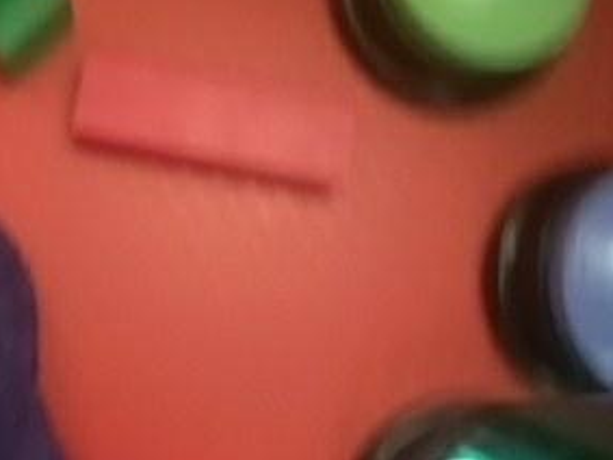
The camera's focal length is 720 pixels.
Q: What's the spatial distance between pixel (x=61, y=409) and pixel (x=224, y=129)?
Options: 192 mm | 106 mm
A: 106 mm
Q: Depth order question: does pixel (x=570, y=129) come after pixel (x=224, y=129) going away from the camera?
Options: Yes | No
A: Yes
Q: Looking at this photo, what's the depth of pixel (x=362, y=200)?
Options: 259 mm | 465 mm | 144 mm
A: 259 mm
Q: What's the range from the camera to pixel (x=126, y=57)?
Options: 423 mm | 792 mm | 226 mm
A: 226 mm
